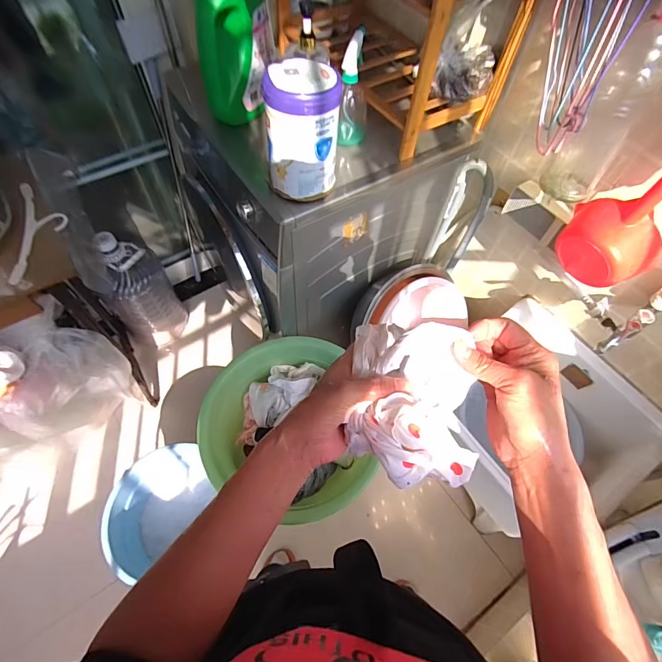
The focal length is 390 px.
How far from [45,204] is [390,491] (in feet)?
4.194

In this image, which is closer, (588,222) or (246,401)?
(588,222)

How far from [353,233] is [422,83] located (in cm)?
31.4

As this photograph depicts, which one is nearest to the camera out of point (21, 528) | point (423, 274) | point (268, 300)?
point (268, 300)

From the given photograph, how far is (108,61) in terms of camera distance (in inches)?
45.55

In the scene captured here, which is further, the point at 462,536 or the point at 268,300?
the point at 462,536

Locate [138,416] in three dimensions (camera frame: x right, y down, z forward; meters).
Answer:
(-0.700, 0.310, 1.412)

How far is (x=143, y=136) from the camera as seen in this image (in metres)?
1.358

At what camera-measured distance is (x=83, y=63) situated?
116.2 centimetres

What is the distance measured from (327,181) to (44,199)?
2.239 ft

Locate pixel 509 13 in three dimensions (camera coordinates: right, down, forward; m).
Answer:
(0.344, -0.613, 0.751)

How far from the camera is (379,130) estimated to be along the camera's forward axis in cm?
88.2

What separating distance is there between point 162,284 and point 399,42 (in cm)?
103.8

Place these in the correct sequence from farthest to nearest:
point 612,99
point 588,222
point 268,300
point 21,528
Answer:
point 21,528, point 268,300, point 588,222, point 612,99

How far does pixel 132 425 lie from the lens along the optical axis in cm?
140.1

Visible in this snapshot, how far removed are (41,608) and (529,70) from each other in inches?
77.40

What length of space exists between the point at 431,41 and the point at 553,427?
65.4 centimetres

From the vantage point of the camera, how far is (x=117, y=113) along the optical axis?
1255 millimetres

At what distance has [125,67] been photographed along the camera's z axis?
46.76 inches

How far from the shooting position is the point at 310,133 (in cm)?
64.4

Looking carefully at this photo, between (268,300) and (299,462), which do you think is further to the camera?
(268,300)

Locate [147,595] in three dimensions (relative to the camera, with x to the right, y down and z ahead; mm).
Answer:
(-143, 207, 305)

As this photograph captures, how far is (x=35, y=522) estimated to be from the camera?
48.90 inches
